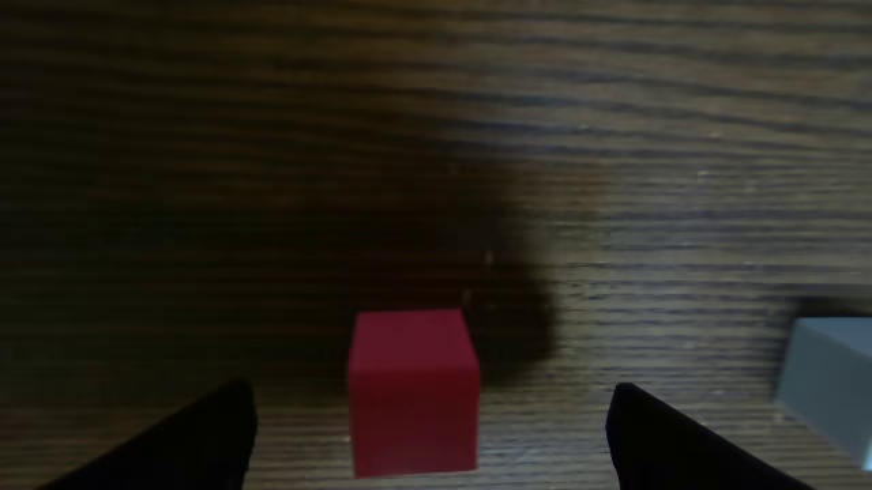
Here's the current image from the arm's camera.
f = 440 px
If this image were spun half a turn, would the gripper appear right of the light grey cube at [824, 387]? Yes
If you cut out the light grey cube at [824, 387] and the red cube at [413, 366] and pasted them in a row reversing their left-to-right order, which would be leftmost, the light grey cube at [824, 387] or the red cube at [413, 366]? The light grey cube
